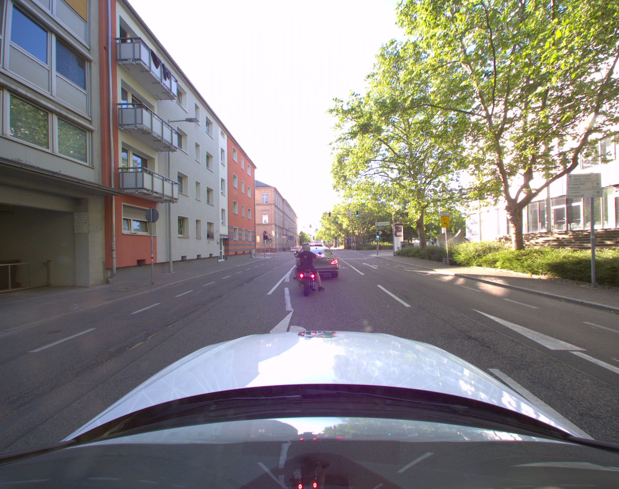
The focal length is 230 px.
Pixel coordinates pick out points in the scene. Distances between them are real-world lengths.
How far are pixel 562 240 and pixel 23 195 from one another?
2701 cm

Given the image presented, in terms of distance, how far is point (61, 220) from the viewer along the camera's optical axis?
357 inches

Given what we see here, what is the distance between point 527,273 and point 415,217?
1232 centimetres

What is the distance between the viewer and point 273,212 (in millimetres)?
48632

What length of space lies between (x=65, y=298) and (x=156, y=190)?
216 inches

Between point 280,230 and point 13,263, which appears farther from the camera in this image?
point 280,230

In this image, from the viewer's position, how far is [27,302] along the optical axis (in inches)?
258

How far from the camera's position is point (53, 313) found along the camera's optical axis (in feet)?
19.1

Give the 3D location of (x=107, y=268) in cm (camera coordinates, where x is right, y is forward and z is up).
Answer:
(-844, 949, -102)

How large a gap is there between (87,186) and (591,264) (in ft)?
54.5

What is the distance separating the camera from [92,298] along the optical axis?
7320mm

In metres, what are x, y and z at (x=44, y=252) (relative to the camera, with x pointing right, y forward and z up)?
(-10.55, 9.07, -0.37)

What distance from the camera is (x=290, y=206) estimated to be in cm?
7137

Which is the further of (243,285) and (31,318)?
(243,285)

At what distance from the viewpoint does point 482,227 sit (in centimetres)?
3074

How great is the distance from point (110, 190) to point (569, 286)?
52.9 ft

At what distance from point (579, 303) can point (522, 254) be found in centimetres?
532

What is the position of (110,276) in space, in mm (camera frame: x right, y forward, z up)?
(-8381, 9542, -1339)

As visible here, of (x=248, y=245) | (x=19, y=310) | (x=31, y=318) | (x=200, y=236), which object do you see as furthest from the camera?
(x=248, y=245)

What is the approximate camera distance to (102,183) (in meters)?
9.46

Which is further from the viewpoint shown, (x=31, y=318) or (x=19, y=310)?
(x=19, y=310)

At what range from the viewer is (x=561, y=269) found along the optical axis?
8.42 m

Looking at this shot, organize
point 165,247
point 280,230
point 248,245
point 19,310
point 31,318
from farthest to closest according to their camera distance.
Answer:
point 280,230, point 248,245, point 165,247, point 19,310, point 31,318
